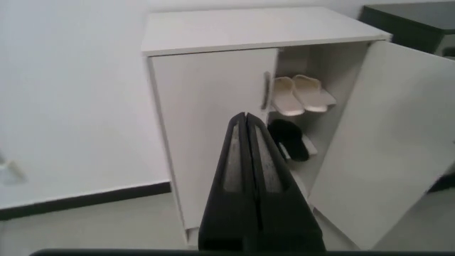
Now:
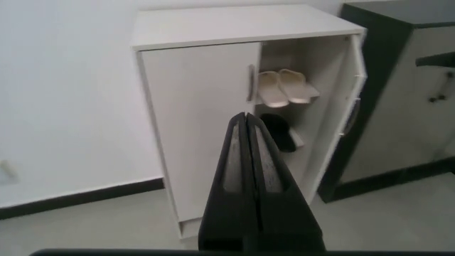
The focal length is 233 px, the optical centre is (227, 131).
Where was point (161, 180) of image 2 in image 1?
[169, 184]
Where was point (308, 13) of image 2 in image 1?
[327, 17]
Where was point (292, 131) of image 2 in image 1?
[305, 138]
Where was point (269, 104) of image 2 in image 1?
[284, 112]
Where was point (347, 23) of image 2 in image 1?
[370, 28]
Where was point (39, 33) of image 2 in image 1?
[48, 34]
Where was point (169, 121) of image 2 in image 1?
[178, 129]
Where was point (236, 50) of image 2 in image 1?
[251, 56]
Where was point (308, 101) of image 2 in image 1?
[324, 109]
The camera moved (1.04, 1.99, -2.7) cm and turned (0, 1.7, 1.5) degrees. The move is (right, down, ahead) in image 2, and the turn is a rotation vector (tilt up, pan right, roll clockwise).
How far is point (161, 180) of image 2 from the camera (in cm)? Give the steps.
In image 1: (169, 184)
Lens distortion: small
Without the rotation = (169, 184) rotated by (0, -1.7, -1.5) degrees = (163, 186)
Parallax in y = 186 − 180 = 6 px, too small to triangulate
Depth by eye ≈ 99.3 cm
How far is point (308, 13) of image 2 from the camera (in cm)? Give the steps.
In image 1: (327, 17)
Lens distortion: small
Without the rotation = (327, 17) rotated by (0, -1.7, -1.5) degrees = (316, 16)
Parallax in x = 316 − 308 = 8 px, too small to triangulate
Depth by eye ≈ 59.0 cm
